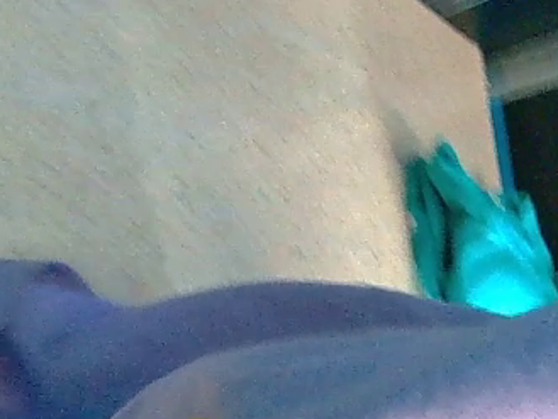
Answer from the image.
[request] how far away is the spot at (136,134) from the camera in this shot
Use mm.
[reply] approximately 341 mm
[request] Taking the spot at (50,296) as the reference, how far behind it is the spot at (197,246) in depth (mm)?
[reply] approximately 95 mm
[request] depth from camera for the spot at (145,89)
Use mm.
[reply] approximately 353 mm
